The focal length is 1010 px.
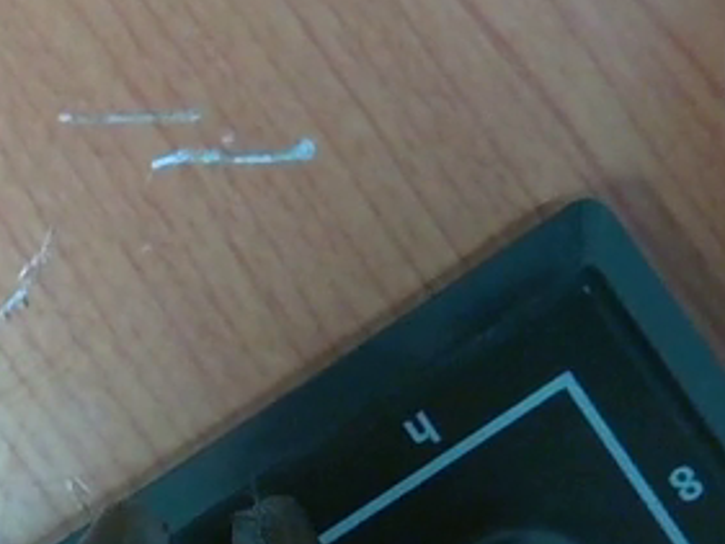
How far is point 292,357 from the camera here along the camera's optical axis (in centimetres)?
12.7

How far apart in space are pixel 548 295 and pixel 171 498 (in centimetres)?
4.6

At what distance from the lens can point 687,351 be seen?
115 mm

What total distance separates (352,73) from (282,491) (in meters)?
0.052

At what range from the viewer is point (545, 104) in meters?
0.130

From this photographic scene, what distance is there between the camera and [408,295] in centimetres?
12.9

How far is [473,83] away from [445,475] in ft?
0.160

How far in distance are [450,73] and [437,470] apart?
0.161 ft

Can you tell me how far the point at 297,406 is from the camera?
112 mm

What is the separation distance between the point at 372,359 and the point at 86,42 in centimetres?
5.4

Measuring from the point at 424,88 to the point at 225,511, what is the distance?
0.187 feet

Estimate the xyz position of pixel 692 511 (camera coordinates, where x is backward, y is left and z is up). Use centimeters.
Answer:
(-11.4, -3.4, -2.5)

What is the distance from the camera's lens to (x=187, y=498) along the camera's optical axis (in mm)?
110

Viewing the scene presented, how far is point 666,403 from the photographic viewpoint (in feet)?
0.375

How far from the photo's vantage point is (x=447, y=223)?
0.423 feet

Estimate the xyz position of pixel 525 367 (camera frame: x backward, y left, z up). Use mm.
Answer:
(-113, -17, -10)

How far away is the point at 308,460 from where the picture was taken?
11.0 centimetres

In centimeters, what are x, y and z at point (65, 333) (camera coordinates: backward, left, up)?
(-12.4, 3.7, -0.8)
